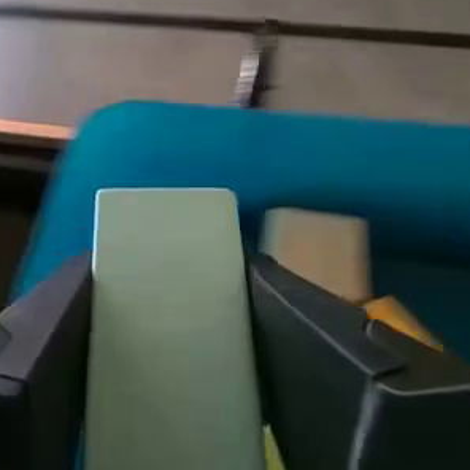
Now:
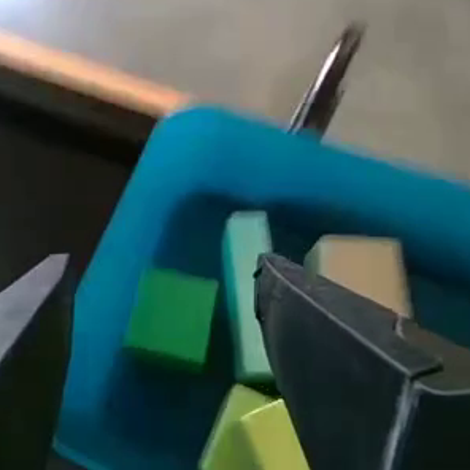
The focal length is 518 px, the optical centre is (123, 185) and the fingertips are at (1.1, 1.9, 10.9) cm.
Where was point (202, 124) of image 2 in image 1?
[129, 118]
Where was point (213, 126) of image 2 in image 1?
[142, 118]
